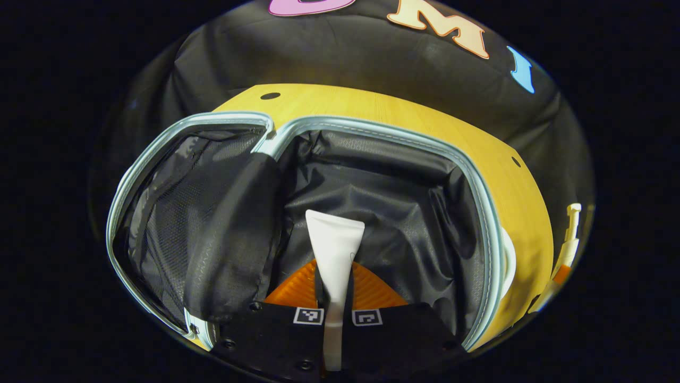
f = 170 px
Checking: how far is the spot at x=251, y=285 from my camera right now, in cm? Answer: 10.5 cm
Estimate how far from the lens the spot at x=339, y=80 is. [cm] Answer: 42.9 cm
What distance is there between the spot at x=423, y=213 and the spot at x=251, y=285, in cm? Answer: 19.6 cm
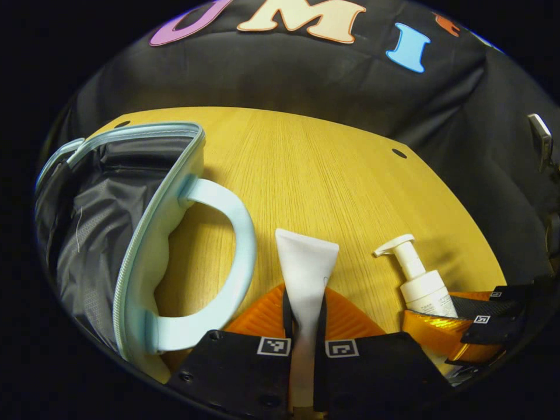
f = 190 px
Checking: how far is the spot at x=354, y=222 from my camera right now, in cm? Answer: 20.8 cm
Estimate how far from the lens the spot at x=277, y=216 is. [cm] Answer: 19.4 cm
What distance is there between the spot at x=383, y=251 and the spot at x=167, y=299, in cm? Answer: 20.9 cm
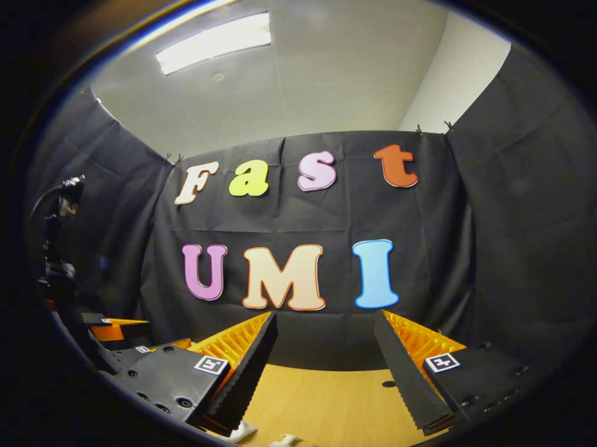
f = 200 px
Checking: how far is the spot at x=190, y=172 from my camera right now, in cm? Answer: 126.3 cm
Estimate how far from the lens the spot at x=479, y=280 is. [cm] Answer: 53.8 cm
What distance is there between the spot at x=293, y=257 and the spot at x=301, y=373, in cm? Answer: 57.7 cm
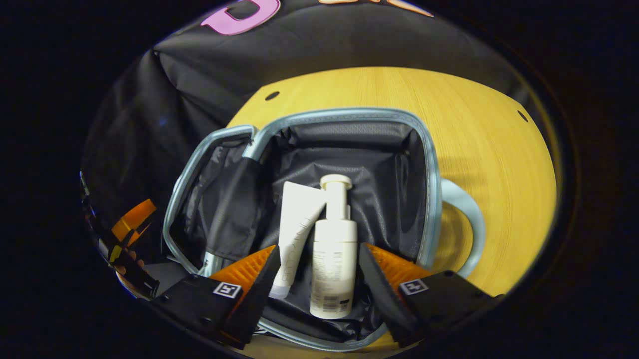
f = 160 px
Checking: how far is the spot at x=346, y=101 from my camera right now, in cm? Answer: 31.1 cm
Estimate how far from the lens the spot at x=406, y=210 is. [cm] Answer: 15.7 cm
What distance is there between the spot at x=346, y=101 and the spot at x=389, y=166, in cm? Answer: 21.9 cm
